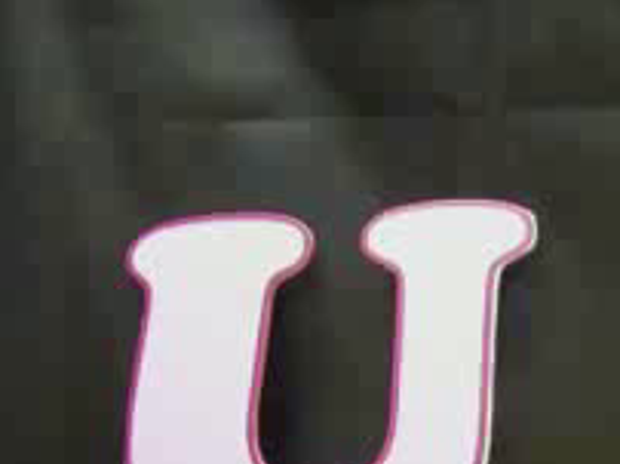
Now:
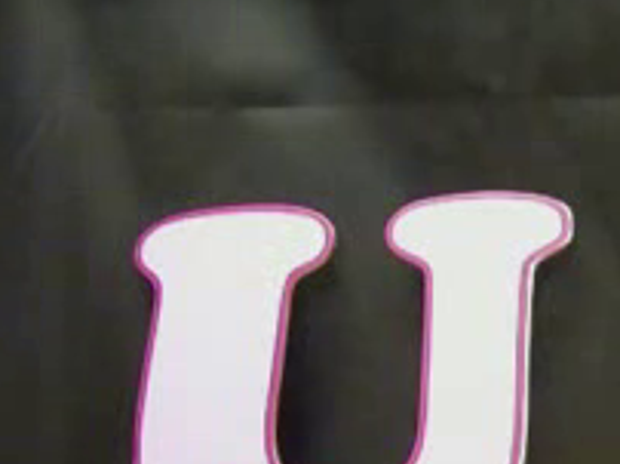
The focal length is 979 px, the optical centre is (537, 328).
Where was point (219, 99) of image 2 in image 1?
[204, 113]
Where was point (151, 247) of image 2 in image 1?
[142, 254]
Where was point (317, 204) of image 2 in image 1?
[298, 212]
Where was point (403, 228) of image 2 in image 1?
[378, 235]
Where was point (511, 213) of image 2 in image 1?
[479, 219]
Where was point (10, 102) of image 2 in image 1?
[8, 117]
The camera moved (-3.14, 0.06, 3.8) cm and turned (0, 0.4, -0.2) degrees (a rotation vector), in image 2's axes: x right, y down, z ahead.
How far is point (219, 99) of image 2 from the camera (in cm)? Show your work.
Same point in image 1: (204, 113)
Lens distortion: too large to triangulate
Depth ~ 75.2 cm
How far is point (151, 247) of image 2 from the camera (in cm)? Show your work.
Same point in image 1: (142, 254)
Lens distortion: too large to triangulate
Depth ~ 73.8 cm
